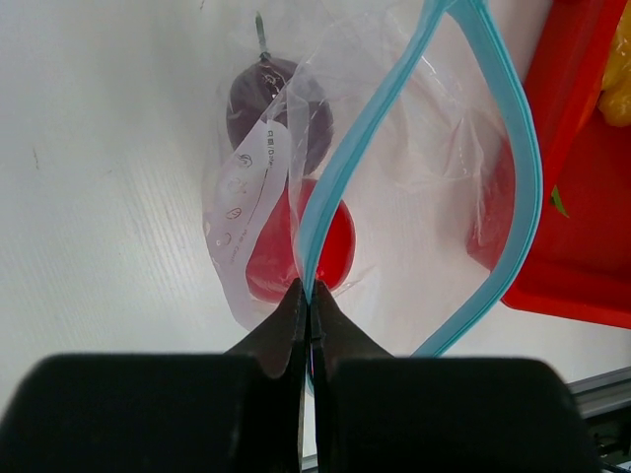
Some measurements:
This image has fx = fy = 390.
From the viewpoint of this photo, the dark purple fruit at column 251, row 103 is 26.2 centimetres away.
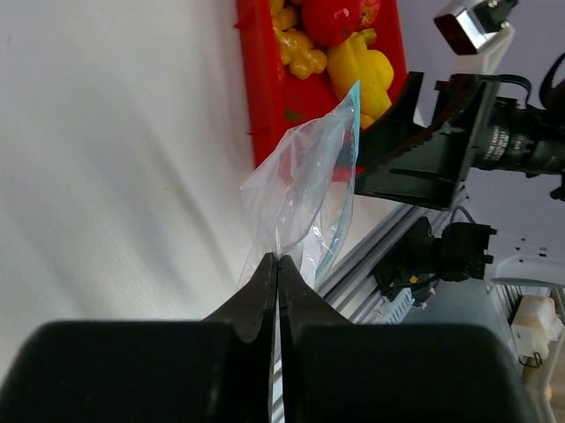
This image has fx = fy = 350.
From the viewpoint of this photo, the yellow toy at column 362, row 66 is 50.4 centimetres away.
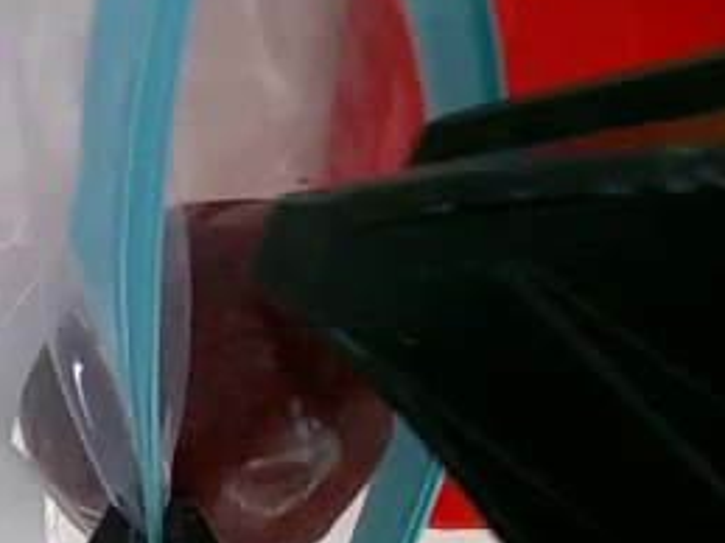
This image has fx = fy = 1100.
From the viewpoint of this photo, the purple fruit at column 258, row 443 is 15.0 centimetres away.
